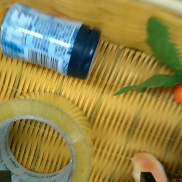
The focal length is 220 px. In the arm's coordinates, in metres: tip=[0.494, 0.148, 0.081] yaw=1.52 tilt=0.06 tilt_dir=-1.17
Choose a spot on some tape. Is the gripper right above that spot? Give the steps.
Tape: at (82, 153)
Going straight down, the gripper lands at: (81, 159)
Gap right in the image ~ 0.001 m
Gap up in the image ~ 0.006 m
Image right, in the arm's axes = (cos(yaw), sin(yaw)) = (cos(1.52), sin(1.52)) = (0.051, 0.999)
Image up, in the arm's axes = (-sin(yaw), cos(yaw)) = (-0.999, 0.051)
Move = gap right * image right + gap up * image up = 0.001 * (0.051, 0.999) + 0.006 * (-0.999, 0.051) = (-0.006, 0.001) m
New position = tip + move = (0.494, 0.148) + (-0.006, 0.001) = (0.488, 0.149) m
Distance to move = sqrt((-0.006)**2 + 0.001**2) = 0.006 m
Lined up (within 0.02 m)? 0.006 < 0.02, so yes
